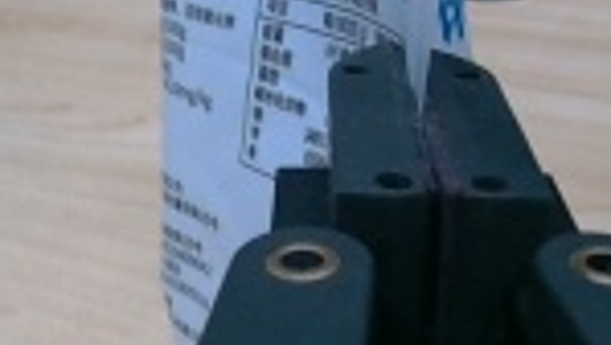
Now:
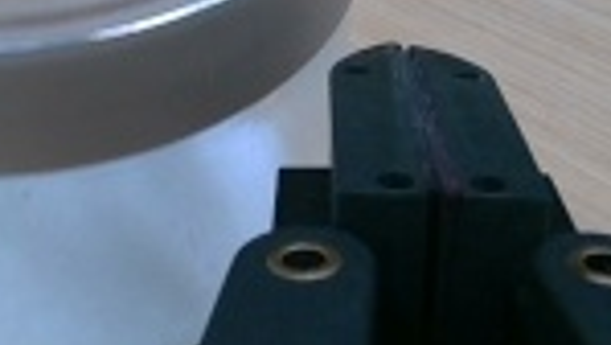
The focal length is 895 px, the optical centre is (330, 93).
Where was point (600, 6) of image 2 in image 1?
[42, 133]
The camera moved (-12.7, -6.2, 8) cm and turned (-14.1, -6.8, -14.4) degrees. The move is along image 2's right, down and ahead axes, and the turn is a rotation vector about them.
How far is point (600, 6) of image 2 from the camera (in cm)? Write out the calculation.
In image 1: (42, 133)
Lens distortion: small
Without the rotation = (42, 133) rotated by (14.1, 6.8, 14.4) degrees = (175, -146)
Parallax in x = 175 - 600 = -425 px
Pixels from centre = 175 - 330 = -155 px
Depth = (focal length * move right - pixels from centre * move ahead) / parallax = (895 * (-12.7) - (-155) * 8) / (-425) = (-11366.5 - (-1240)) / (-425) = -10126.5 / (-425) = 23.8 cm
